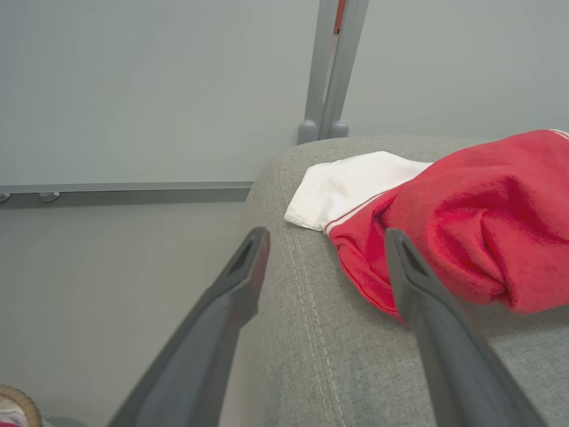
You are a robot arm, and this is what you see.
Prompt: By how much does the camera's distance to pixel (8, 37) exceed its distance to pixel (379, 249)? Tell me briefly.
Response: Measured from the camera, pixel (8, 37) sits behind pixel (379, 249) by 0.253 m.

Prompt: Is the camera closer to pixel (108, 282) than to pixel (412, 360)? Return a boolean.
Response: false

Prompt: Given 0.4 m, is pixel (120, 209) nearer the camera than that? Return a boolean.
Response: false

Prompt: In terms of distance from the camera, does pixel (547, 401) exceed pixel (147, 184)? Return a boolean.
Response: false

